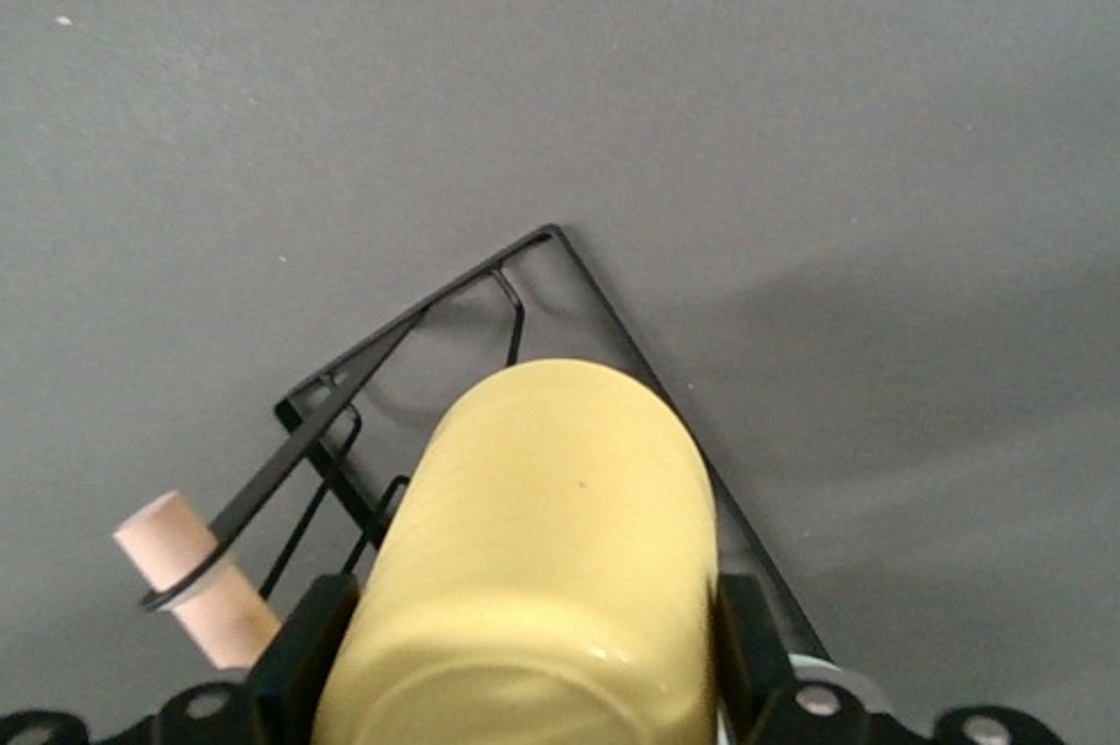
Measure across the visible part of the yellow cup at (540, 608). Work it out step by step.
True size ~ 5.3 cm
Endpoints: (355, 608), (709, 608)
Size in the image = 709 - 355 = 354 px
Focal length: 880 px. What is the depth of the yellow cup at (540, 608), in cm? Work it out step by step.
Distance = focal length * true size / size in the image = 880 * 5.3 / 354 = 13.2 cm
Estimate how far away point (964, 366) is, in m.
0.33
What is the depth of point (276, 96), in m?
0.32
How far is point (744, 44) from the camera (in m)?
0.30
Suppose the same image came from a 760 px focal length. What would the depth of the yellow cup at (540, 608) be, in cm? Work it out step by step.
Distance = focal length * true size / size in the image = 760 * 5.3 / 354 = 11.4 cm
